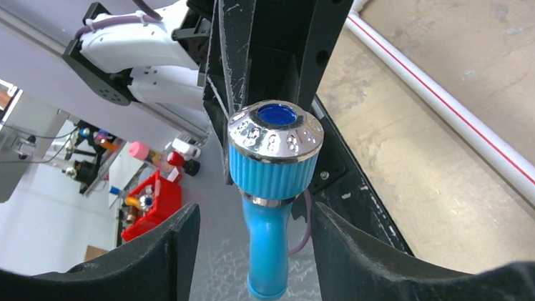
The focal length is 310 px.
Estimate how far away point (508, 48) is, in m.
0.379
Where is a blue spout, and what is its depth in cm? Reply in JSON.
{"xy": [266, 219], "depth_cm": 13.6}
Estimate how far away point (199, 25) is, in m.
0.312
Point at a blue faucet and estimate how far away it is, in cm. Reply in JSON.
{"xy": [276, 134], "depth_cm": 11.4}
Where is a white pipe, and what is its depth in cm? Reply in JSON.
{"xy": [527, 179], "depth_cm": 29.4}
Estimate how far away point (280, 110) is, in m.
0.125
